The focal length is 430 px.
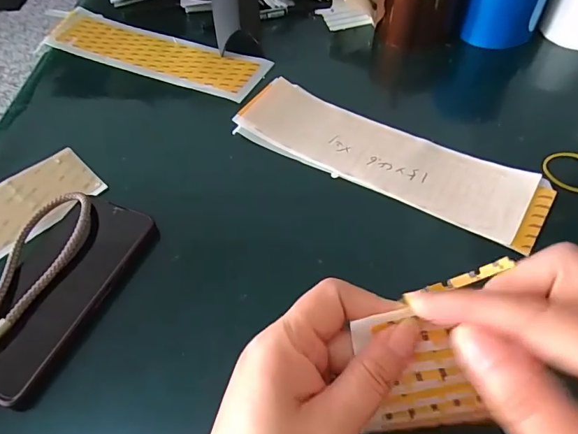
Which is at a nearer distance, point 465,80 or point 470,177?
point 470,177

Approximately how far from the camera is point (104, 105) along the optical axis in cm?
46.9

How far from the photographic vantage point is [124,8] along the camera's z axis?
0.548m

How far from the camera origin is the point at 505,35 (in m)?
0.499

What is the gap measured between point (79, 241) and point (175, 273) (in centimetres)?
8.3

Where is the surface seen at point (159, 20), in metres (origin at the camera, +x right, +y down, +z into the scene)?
(-0.173, -0.263, 0.567)

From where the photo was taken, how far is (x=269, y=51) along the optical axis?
23.59 inches

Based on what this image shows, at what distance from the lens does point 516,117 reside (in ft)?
1.945

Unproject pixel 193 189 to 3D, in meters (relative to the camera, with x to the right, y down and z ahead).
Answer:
(-0.088, -0.026, 0.392)

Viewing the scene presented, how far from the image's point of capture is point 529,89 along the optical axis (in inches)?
21.95

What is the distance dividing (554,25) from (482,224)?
0.954ft

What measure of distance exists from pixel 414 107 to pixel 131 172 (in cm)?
38.9

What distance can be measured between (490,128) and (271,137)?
1.185 ft

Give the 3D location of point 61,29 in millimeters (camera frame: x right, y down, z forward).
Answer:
(-299, -246, 553)

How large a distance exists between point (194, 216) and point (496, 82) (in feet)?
1.412

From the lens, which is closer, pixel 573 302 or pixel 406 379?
pixel 573 302

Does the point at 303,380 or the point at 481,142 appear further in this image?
the point at 481,142

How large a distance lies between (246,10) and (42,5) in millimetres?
410

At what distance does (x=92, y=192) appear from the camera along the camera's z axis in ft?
1.253

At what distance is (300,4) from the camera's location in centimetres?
58.1

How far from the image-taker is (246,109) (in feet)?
1.446

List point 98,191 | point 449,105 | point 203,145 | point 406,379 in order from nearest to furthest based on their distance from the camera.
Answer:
point 406,379
point 98,191
point 203,145
point 449,105

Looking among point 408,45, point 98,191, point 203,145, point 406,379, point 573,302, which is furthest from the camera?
point 408,45
